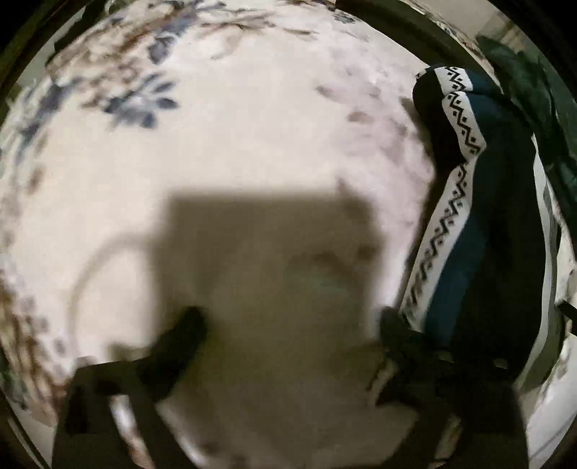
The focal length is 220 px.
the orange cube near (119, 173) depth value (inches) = Not in the image
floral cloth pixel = (252, 152)
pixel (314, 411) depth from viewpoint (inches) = 3.8
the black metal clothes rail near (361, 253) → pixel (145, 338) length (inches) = No black metal clothes rail in view
